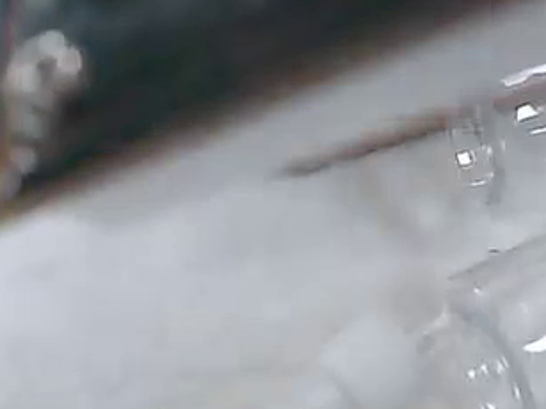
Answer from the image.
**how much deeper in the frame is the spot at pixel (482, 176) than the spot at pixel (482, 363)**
1.4 inches

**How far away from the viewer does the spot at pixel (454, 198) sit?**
10.3 inches

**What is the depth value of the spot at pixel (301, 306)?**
9.8 inches

